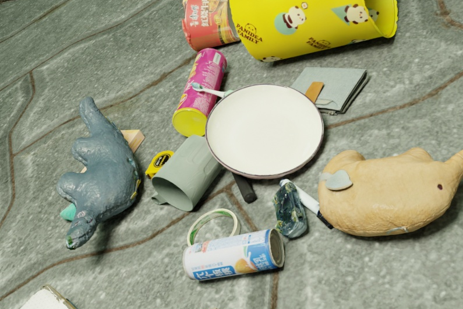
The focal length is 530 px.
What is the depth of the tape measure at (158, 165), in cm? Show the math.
Edge pixels: (170, 150), (147, 176)
True size across the view ≈ 6.4 cm
Apparent size = √((170 − 147)² + (176 − 150)²) = 35 px
Distance = focal length × true size ÷ apparent size = 530 × 6.4 ÷ 35 = 96.9 cm
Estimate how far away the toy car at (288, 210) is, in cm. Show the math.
Edge pixels: (282, 184), (294, 238)
True size across the view ≈ 7.9 cm
Apparent size = √((294 − 282)² + (238 − 184)²) = 55 px
Distance = focal length × true size ÷ apparent size = 530 × 7.9 ÷ 55 = 76.1 cm
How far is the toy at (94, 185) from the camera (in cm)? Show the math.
Edge pixels: (107, 118), (70, 249)
True size across the view ≈ 24.7 cm
Apparent size = √((107 − 70)² + (249 − 118)²) = 136 px
Distance = focal length × true size ÷ apparent size = 530 × 24.7 ÷ 136 = 96.3 cm
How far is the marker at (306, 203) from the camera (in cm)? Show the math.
Edge pixels: (280, 181), (333, 227)
True size across the view ≈ 10.2 cm
Apparent size = √((333 − 280)² + (227 − 181)²) = 70 px
Distance = focal length × true size ÷ apparent size = 530 × 10.2 ÷ 70 = 77.2 cm
